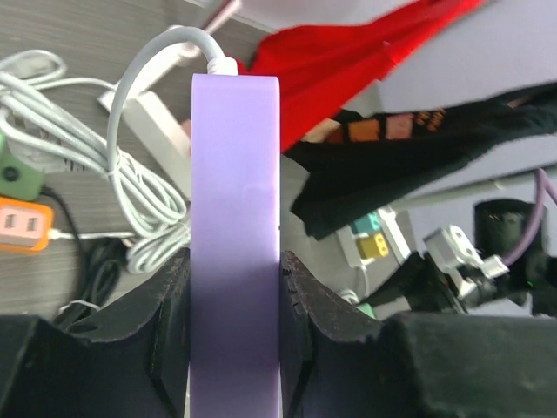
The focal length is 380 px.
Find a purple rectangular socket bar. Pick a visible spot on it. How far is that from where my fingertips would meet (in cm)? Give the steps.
Where the fingertips would meet: at (232, 256), depth: about 14.9 cm
Purple rectangular socket bar: at (235, 109), depth: about 12.1 cm
Ahead = object depth - fingertip depth = 12.1 - 14.9 = -2.8 cm
Right of the fingertips: about 0.1 cm
Down from the fingertips: about -5.1 cm
Distance = sqrt(ahead^2 + right^2 + down^2) = sqrt((-2.8)^2 + 0.1^2 + (-5.1)^2) = 5.8 cm
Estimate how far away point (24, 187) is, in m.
0.396
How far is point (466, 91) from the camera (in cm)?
83.5
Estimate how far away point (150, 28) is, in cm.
58.7
